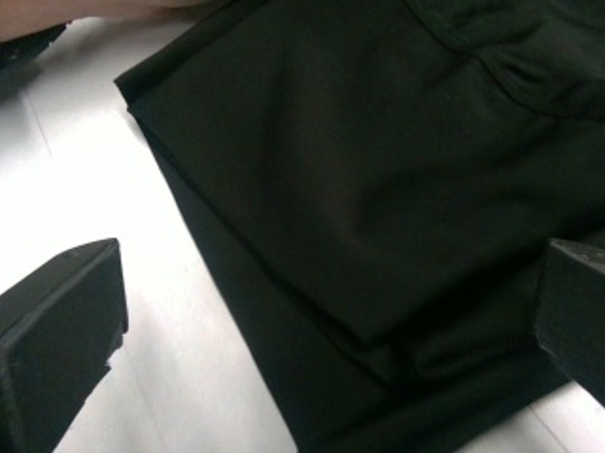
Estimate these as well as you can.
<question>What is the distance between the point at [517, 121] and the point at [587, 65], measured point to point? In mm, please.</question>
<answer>I get 39 millimetres.</answer>
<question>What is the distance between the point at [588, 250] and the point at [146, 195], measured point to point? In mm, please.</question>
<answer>I get 141 millimetres.</answer>
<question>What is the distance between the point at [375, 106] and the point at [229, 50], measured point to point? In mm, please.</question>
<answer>I get 63 millimetres.</answer>
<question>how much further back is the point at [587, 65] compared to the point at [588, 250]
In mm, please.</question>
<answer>Just about 60 millimetres.</answer>
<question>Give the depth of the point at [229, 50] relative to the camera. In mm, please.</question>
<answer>I'd estimate 162 millimetres.</answer>
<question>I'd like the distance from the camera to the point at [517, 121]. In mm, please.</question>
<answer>132 millimetres.</answer>
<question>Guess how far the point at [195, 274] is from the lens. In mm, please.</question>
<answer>About 140 millimetres from the camera.</answer>
